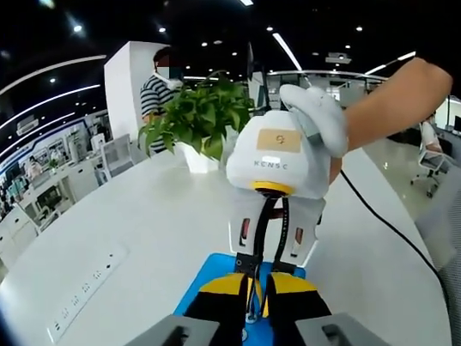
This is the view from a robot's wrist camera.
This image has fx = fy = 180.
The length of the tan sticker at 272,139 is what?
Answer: 2.4cm
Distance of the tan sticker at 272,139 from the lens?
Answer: 10.2cm
